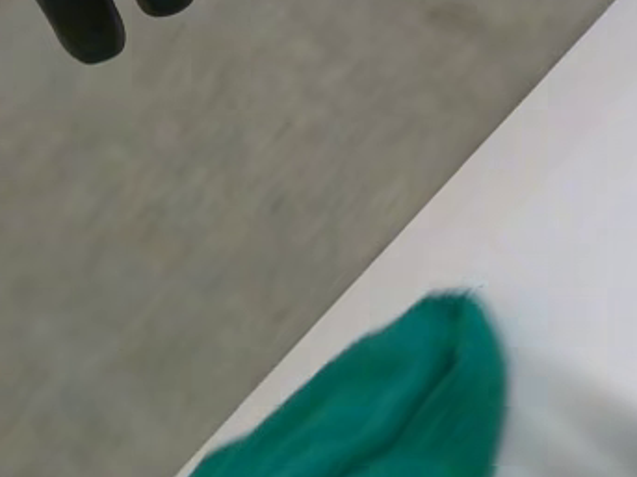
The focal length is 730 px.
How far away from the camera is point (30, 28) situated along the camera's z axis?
1.958 ft

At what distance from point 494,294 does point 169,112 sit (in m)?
0.332

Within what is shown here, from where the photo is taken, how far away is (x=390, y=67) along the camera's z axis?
0.655 m

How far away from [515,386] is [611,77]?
0.304m

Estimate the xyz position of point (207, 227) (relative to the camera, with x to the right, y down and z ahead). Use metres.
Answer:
(-0.096, -0.010, 0.646)

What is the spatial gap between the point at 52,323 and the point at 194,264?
0.126m

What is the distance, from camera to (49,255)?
0.625m

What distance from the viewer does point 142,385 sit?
2.150 feet

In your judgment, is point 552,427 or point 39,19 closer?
point 552,427

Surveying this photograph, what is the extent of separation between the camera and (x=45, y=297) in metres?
0.630

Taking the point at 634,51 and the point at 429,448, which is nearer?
the point at 429,448

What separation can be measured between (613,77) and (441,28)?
0.180 metres

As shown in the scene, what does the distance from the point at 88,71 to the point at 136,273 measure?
0.174 meters

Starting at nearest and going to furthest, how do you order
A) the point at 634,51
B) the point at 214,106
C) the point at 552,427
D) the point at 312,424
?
the point at 552,427 → the point at 312,424 → the point at 634,51 → the point at 214,106

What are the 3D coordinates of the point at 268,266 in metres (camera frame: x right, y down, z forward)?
(-0.044, 0.024, 0.661)

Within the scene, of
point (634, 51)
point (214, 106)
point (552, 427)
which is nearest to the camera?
point (552, 427)

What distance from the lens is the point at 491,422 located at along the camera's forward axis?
0.329 m

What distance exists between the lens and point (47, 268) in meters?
0.627

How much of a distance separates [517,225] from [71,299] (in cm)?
37.8

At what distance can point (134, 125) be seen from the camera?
0.622 m

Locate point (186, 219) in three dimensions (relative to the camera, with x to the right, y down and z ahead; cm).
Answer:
(-11.3, -1.7, 64.2)

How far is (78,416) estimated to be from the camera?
2.132ft

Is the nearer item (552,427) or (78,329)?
(552,427)
